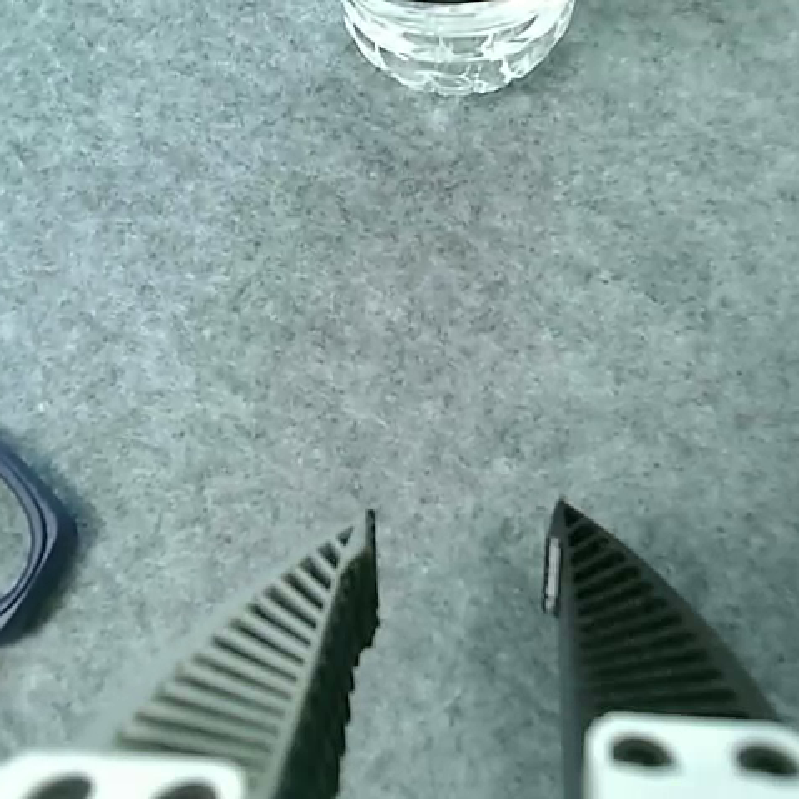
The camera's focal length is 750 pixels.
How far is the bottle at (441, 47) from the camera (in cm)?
17.9
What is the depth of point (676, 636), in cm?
9.0
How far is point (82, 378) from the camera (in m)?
0.173
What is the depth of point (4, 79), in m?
0.194
